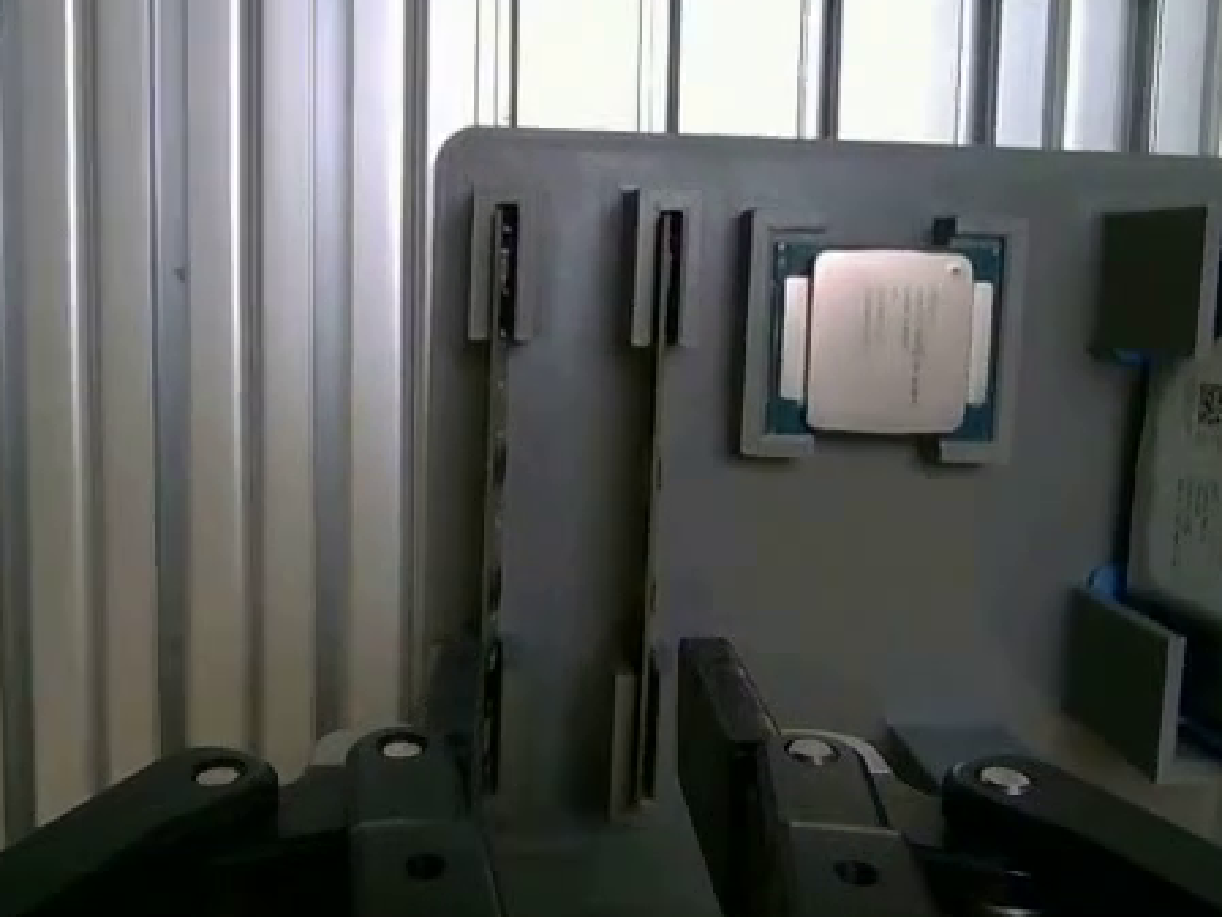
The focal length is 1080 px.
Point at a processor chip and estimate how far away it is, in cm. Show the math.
Location: (891, 308)
Endpoints: (891, 251), (891, 434)
Size in pixels = 434 - 251 = 183 px
Actual size ≈ 4.2 cm
Depth = focal length * actual size / size in pixels = 1080 * 4.2 / 183 = 24.8 cm
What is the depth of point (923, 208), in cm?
25.8
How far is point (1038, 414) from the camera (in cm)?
26.2
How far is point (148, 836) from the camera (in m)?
0.09
